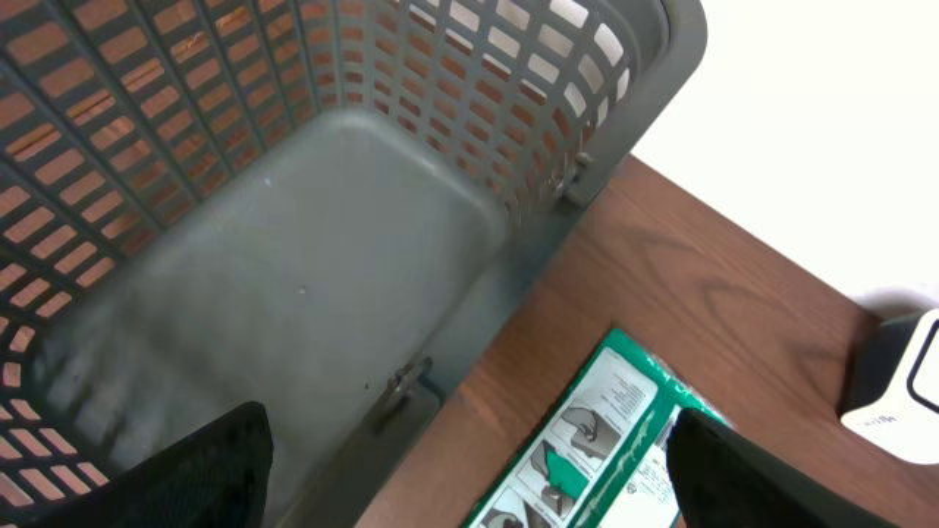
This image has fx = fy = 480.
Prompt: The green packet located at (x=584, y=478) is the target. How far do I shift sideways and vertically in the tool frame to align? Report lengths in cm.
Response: 9.2 cm right; 26.0 cm down

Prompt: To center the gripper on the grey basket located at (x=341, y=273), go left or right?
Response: left

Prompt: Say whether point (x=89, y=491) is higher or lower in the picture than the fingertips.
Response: lower

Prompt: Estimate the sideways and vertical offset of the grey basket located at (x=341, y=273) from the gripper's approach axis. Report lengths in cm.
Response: 12.2 cm left; 12.9 cm down

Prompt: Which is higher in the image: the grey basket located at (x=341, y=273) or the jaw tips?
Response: the grey basket located at (x=341, y=273)

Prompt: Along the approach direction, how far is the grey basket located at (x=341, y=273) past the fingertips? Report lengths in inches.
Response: 12.6 in

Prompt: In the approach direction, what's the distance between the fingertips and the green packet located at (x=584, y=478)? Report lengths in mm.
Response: 205 mm

